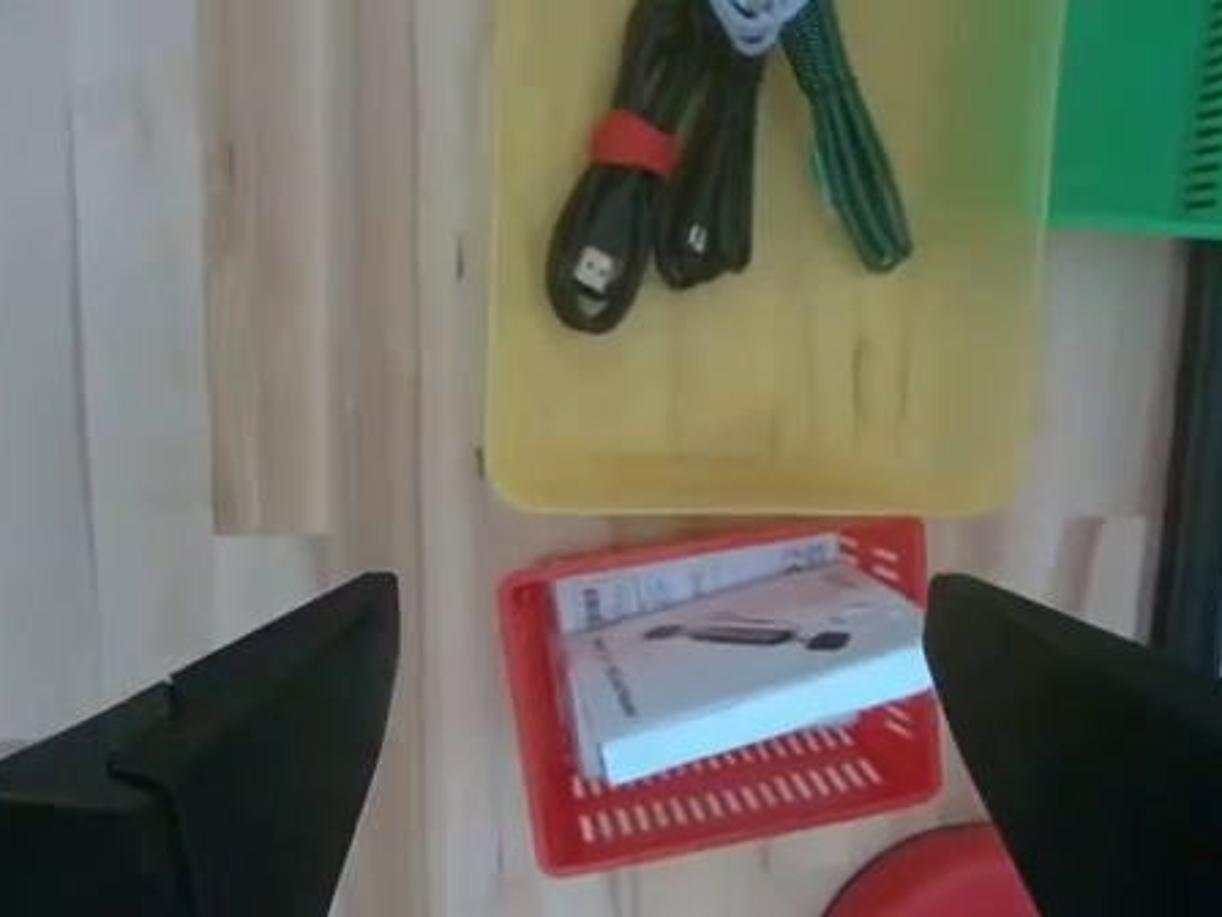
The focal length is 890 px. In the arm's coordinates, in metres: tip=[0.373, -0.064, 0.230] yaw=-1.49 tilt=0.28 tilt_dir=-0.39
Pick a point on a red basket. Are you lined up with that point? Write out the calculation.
Red basket: pixel (825, 776)
Spot straight below the gripper: (531, 432)
Offset right in the picture ≈ 0.113 m
Offset up in the picture ≈ -0.133 m
Picture right, in the arm's axes = (cos(yaw), sin(yaw)) = (cos(-1.49), sin(-1.49)) = (0.081, -0.997)
Picture up, in the arm's axes = (-sin(yaw), cos(yaw)) = (0.997, 0.081)
Move = offset right * picture right + offset up * picture up = 0.113 * (0.081, -0.997) + (-0.133) * (0.997, 0.081) = (-0.123, -0.123) m
Goal = tip + move = (0.373, -0.064) + (-0.123, -0.123) = (0.250, -0.187) m
Distance to move = sqrt((-0.123)^2 + (-0.123)^2) = 0.174 m
Lined up (within 0.02 m)? 0.174 >= 0.02, so no
